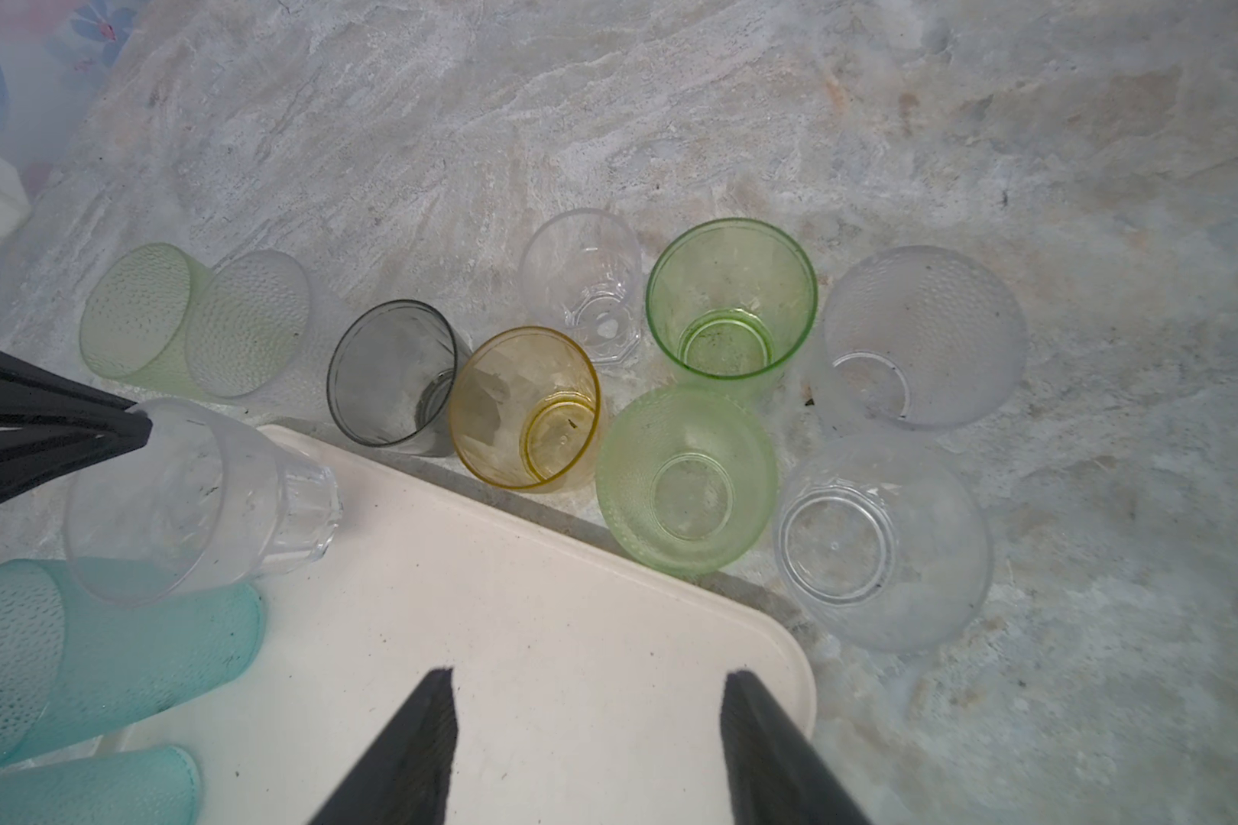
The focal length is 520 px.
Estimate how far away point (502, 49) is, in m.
0.41
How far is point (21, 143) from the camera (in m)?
0.54
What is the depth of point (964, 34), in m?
0.32
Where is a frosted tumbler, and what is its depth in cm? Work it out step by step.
Position in the image: (50, 665)
Opposite edges: (59, 561), (113, 729)
Apparent span = √((113 − 59)² + (729 − 561)²) = 176 px
True span ≈ 7.8 cm
Distance = focal length × true span ÷ apparent span = 520 × 7.8 ÷ 176 = 23.0 cm
